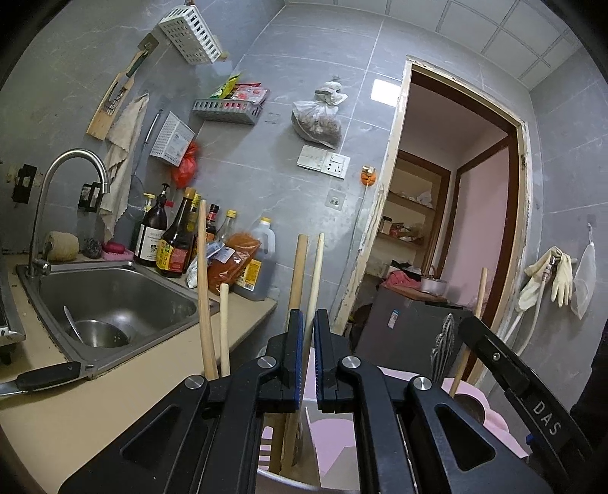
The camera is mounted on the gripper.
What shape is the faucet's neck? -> It is curved like an upside-down U.
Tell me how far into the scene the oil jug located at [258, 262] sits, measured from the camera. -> 67.5cm
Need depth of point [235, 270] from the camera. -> 64.8cm
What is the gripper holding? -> It doesn't clearly appear to be holding anything.
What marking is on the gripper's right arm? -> The white letters "DAS".
